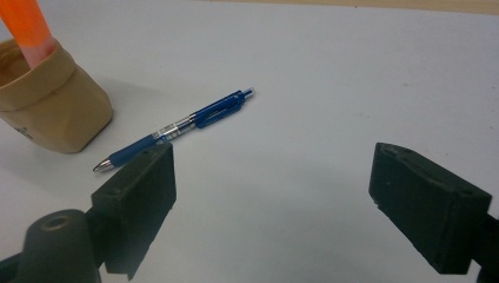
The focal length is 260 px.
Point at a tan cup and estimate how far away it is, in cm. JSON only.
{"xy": [55, 106], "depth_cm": 19.4}
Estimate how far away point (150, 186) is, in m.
0.08
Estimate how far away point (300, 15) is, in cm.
30.4
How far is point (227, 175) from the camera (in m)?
0.19
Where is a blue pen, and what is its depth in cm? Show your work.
Position in the image: (178, 129)
Opposite edges: (95, 171), (253, 92)
Span in pixels = sqrt((253 - 95)**2 + (171 - 92)**2) = 177 px
Actual span ~ 14.7 cm
Distance from the camera = focal length * actual span / span in pixels = 260 * 14.7 / 177 = 21.6 cm
